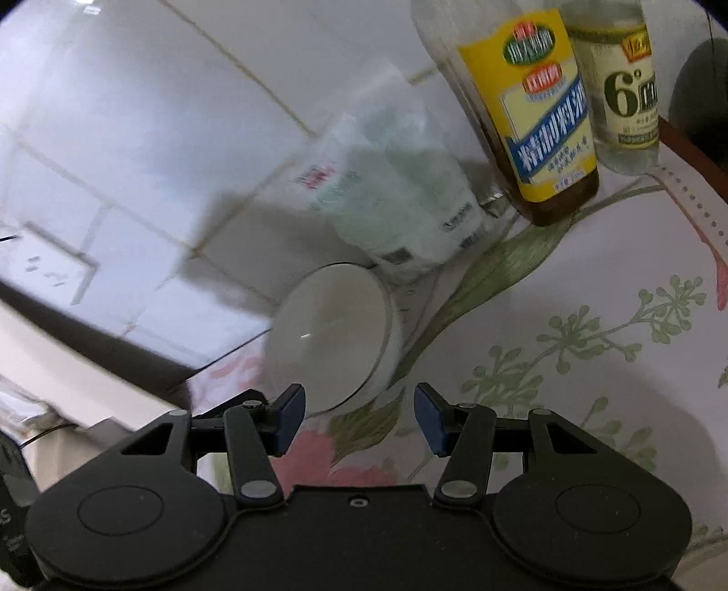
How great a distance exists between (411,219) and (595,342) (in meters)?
0.157

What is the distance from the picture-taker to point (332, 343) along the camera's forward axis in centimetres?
27.7

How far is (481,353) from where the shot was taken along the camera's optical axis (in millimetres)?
233

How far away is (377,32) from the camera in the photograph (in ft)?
0.526

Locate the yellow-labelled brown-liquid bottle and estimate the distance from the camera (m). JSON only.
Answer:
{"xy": [542, 113], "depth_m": 0.156}

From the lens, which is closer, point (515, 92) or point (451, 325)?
point (515, 92)

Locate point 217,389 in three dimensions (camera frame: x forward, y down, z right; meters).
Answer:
(0.396, 0.094, -0.178)

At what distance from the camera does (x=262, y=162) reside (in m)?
0.229

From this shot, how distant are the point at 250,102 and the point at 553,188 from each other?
223mm

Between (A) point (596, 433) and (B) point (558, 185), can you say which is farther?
(B) point (558, 185)

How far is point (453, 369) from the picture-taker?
0.240m

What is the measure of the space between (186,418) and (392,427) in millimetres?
192

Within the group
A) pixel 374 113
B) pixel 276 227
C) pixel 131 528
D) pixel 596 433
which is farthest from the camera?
pixel 276 227

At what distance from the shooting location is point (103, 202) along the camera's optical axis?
0.213 metres

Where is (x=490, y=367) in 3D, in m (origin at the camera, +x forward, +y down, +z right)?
(0.224, 0.037, 0.094)

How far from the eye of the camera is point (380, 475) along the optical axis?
0.237m

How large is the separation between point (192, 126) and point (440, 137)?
174mm

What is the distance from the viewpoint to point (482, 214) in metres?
0.250
